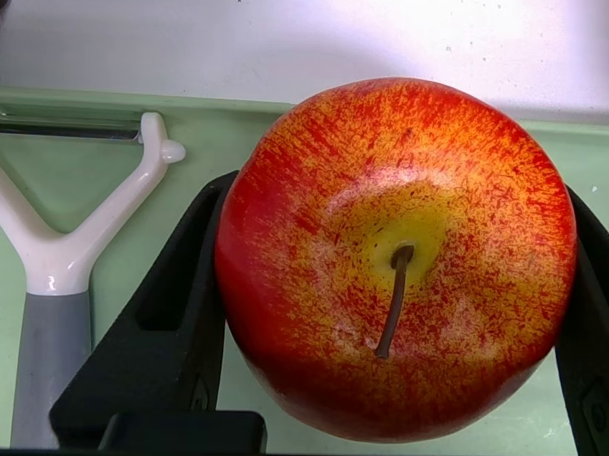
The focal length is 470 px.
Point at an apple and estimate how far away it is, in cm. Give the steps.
Position in the image: (394, 255)
Opposite edges: (311, 426), (475, 98)
Size in the image = sqrt((475 - 311)^2 + (426 - 98)^2) = 367 px
Real size ≈ 7.3 cm
Distance = focal length * real size / size in the image = 470 * 7.3 / 367 = 9.3 cm
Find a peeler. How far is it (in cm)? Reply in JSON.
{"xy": [56, 234], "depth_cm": 15.5}
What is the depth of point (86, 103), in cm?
15.7
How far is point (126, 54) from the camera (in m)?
0.167
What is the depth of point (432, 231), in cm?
8.6
